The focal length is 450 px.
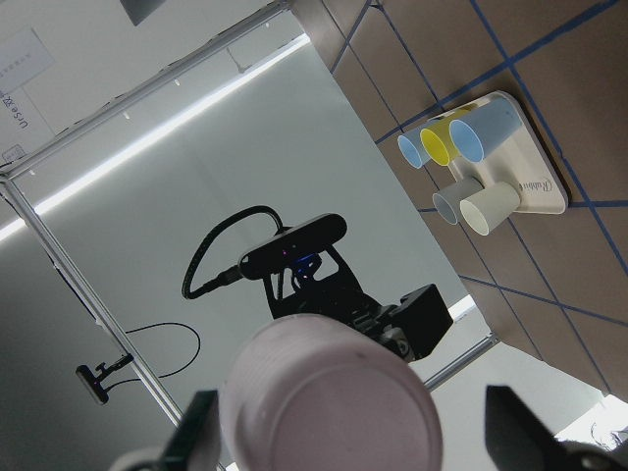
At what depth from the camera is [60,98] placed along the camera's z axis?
84.26 inches

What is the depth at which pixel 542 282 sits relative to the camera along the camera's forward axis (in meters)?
0.951

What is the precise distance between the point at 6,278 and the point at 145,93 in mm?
1401

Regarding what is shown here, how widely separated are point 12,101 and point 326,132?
148.3 centimetres

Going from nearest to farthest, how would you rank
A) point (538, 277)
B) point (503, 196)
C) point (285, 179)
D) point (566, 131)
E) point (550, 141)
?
point (566, 131)
point (550, 141)
point (503, 196)
point (538, 277)
point (285, 179)

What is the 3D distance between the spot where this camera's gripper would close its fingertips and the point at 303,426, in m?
0.029

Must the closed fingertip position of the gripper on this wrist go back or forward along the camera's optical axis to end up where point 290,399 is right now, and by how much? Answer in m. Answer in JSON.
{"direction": "back", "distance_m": 0.026}

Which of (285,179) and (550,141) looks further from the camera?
(285,179)

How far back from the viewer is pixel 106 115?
124.4cm

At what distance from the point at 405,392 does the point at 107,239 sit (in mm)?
2291

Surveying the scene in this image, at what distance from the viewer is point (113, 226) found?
7.139 feet

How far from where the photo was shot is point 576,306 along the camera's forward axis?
0.880 metres

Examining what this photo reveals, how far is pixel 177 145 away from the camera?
217.5 cm

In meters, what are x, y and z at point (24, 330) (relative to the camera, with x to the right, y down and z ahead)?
(-1.388, 0.458, 2.119)

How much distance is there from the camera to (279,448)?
13.3cm

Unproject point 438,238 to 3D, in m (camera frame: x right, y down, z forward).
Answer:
(0.356, 0.019, 1.367)

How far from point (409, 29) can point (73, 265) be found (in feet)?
3.387

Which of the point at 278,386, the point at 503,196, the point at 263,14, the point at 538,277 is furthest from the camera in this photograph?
the point at 263,14

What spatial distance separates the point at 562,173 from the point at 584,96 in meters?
0.152

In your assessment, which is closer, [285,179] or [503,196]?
[503,196]

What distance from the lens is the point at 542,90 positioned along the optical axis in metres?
0.612

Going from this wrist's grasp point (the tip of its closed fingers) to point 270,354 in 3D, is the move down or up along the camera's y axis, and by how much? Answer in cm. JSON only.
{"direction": "up", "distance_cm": 1.9}

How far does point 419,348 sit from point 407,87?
80.7cm

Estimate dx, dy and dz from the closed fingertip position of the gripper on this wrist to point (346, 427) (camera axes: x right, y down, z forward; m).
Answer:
(-0.002, 0.000, -0.020)

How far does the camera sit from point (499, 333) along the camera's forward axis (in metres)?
1.413

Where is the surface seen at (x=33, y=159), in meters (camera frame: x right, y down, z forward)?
(-0.793, -0.203, 1.253)

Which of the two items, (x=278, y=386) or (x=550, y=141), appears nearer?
(x=278, y=386)
